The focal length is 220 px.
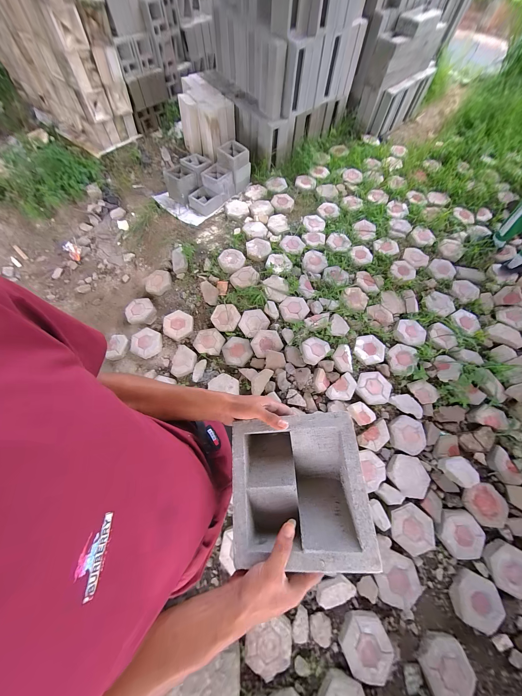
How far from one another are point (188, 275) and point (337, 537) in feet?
5.78

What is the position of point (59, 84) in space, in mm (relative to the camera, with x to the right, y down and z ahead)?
(-1495, -1956, 1660)

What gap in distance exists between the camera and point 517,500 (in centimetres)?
116.6

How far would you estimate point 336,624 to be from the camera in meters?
1.01

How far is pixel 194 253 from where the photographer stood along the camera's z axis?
5.772 ft

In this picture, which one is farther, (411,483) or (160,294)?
(160,294)

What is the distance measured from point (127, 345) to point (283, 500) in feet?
5.16

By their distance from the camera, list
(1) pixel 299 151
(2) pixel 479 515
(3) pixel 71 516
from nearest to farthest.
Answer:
(3) pixel 71 516 < (2) pixel 479 515 < (1) pixel 299 151

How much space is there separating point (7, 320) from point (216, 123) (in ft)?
8.65

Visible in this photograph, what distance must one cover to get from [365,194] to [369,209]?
0.22 metres

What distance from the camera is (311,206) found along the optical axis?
2.16m

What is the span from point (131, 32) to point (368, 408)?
118.72 inches

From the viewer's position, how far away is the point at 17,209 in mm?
1784

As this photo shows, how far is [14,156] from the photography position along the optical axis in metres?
1.60

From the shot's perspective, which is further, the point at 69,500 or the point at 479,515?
the point at 479,515

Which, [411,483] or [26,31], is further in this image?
[26,31]

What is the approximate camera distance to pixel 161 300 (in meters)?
1.71

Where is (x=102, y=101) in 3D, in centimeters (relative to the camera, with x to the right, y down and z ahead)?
(-125.1, -194.3, 175.9)

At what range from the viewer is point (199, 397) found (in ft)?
1.30

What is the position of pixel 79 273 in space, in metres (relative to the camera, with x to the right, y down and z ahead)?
(-1.487, -0.614, 1.831)

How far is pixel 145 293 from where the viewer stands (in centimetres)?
171.3

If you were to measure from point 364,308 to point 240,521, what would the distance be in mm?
1608

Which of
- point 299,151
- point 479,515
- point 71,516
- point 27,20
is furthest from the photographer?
point 299,151
